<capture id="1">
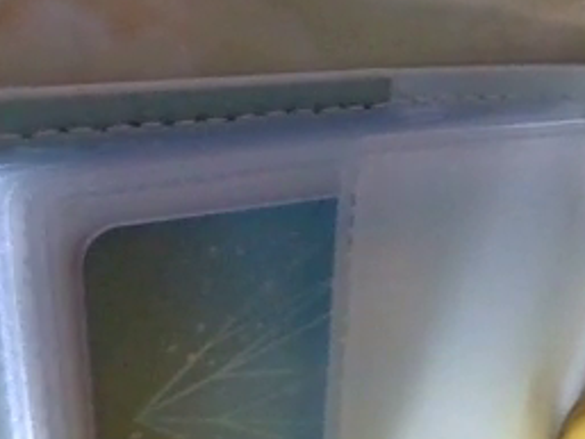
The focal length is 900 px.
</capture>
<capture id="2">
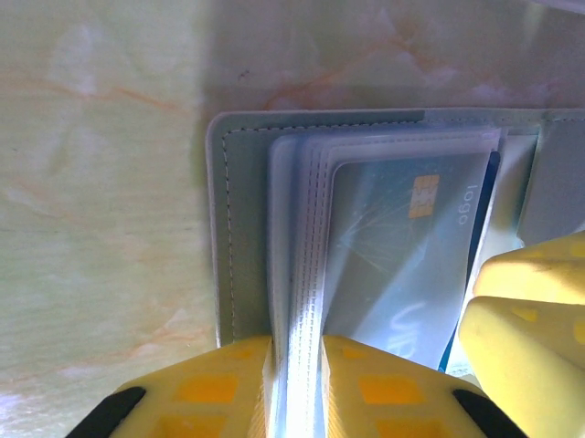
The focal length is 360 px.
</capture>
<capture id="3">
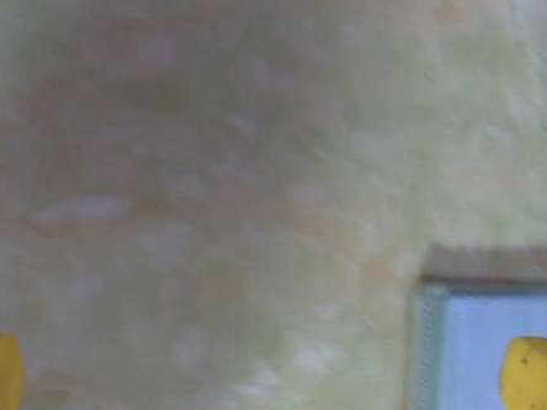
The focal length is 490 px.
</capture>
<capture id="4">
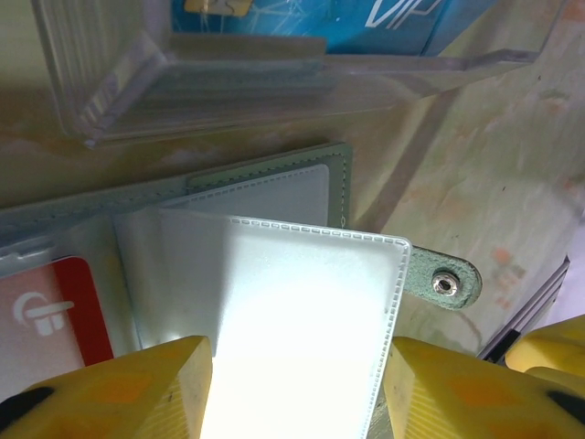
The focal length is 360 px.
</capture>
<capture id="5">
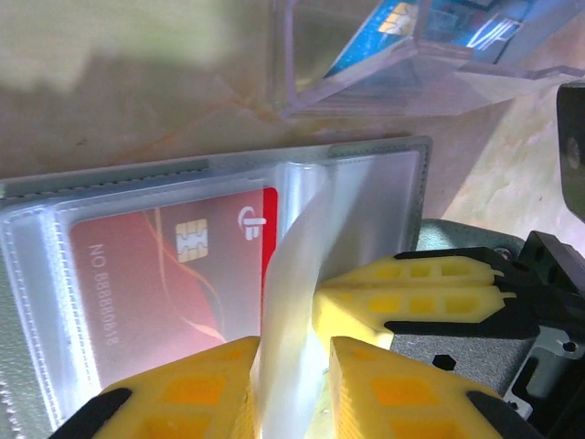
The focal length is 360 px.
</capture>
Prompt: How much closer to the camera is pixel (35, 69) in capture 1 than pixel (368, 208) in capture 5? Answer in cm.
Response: 5.7 centimeters

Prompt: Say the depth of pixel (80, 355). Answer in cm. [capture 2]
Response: 8.1 centimeters

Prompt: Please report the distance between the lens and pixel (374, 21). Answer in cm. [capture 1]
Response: 9.4 centimeters

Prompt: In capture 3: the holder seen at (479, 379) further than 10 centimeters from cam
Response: Yes

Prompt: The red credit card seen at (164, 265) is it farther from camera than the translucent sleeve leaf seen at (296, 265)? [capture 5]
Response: No

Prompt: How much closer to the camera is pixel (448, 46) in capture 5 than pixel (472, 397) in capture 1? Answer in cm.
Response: 2.8 centimeters

